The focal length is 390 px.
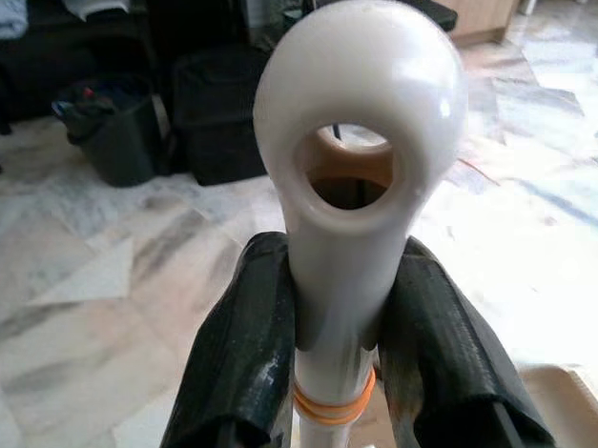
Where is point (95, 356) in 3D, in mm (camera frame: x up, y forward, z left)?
(-300, 870, 457)

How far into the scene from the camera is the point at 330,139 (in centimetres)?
6.6

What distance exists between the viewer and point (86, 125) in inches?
41.50

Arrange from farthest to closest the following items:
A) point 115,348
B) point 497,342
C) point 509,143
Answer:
point 509,143 > point 115,348 > point 497,342

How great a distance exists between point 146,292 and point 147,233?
0.202 m

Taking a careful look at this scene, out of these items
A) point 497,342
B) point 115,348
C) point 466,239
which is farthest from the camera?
point 466,239

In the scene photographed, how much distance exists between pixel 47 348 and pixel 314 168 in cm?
104.9

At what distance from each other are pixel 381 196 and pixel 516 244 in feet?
3.717

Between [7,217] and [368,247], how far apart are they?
1.408 m

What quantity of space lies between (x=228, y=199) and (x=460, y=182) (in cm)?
72.1

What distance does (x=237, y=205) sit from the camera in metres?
1.163

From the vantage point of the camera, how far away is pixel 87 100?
1.074 meters

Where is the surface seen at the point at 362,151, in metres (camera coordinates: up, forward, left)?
(0.013, 0.066, -0.011)

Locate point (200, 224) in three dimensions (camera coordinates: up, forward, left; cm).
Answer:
(-0.1, 111.4, 28.2)

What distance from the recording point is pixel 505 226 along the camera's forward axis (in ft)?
3.528

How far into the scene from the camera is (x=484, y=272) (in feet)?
3.218

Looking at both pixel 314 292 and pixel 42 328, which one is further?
pixel 42 328

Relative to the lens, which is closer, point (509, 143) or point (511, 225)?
point (511, 225)

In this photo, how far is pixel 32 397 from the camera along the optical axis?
837mm

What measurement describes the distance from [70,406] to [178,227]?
1.635 feet

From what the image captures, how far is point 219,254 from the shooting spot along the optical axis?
3.400ft

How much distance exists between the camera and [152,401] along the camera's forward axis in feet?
2.671
